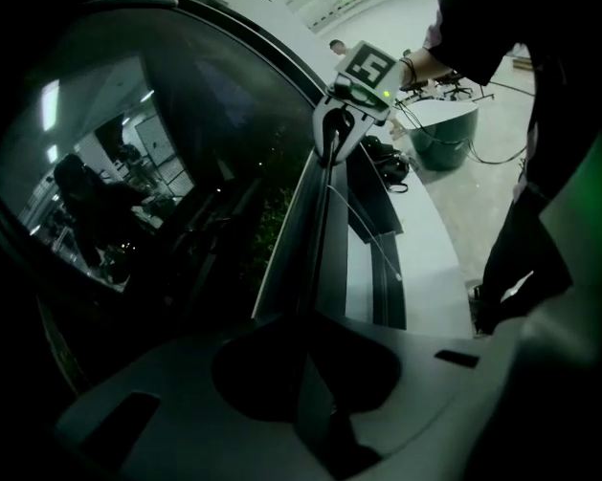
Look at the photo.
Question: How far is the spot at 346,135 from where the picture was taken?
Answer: 19.0 centimeters.

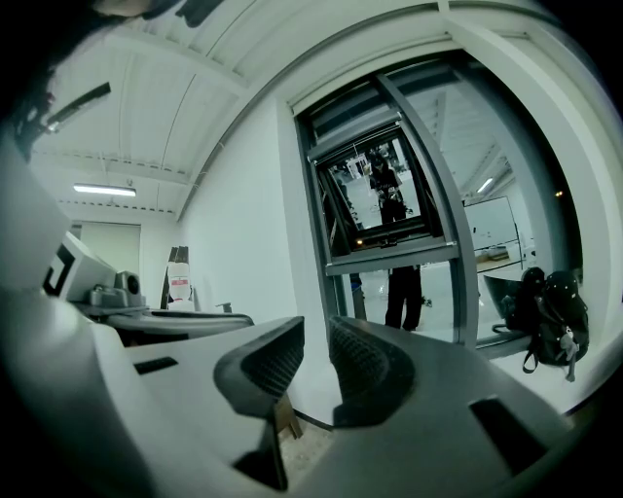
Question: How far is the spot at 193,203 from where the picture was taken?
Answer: 216.0 centimeters.

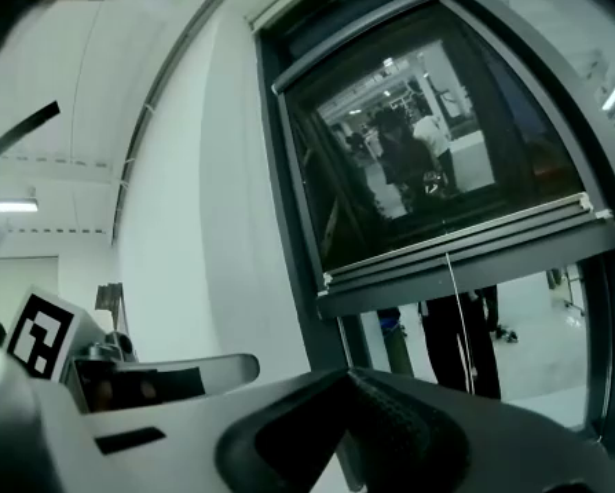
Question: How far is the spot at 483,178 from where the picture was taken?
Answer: 33.1 centimeters.

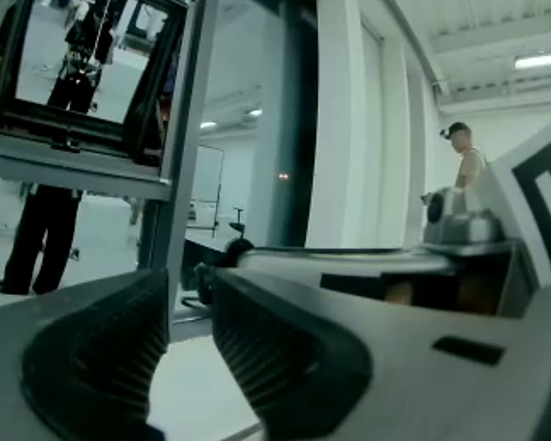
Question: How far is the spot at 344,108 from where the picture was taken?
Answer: 134.7 centimeters.

